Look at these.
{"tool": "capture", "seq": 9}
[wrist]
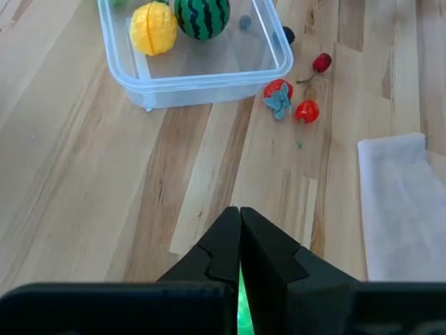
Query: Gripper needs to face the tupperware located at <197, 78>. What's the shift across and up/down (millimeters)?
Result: left: 28mm, then up: 41mm
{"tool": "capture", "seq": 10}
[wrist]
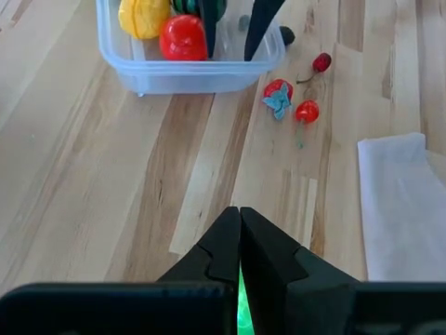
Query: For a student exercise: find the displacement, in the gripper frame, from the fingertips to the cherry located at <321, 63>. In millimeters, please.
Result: right: 116mm, then up: 52mm, then forward: 290mm
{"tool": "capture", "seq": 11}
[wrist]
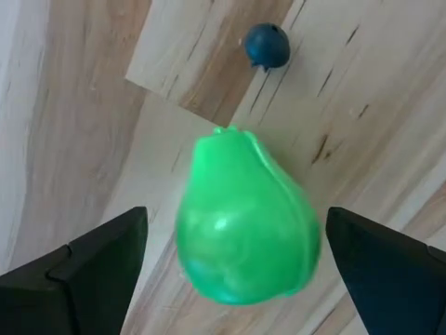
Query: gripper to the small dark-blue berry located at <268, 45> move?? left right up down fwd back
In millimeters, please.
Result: right: 6mm, then up: 60mm, then forward: 8mm
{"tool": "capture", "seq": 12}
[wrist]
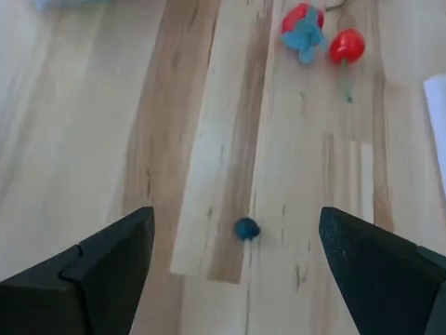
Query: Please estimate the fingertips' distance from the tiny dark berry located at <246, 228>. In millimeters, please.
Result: 80mm
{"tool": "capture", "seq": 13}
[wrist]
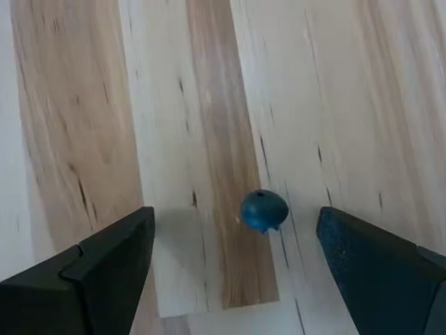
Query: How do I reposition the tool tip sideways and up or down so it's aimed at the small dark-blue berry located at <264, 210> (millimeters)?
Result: right: 6mm, then up: 8mm
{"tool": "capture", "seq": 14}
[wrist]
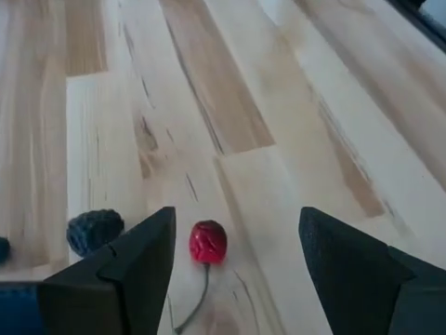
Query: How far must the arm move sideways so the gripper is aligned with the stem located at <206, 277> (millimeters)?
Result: left: 15mm
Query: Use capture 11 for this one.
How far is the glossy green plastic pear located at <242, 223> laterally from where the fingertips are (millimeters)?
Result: left: 2mm
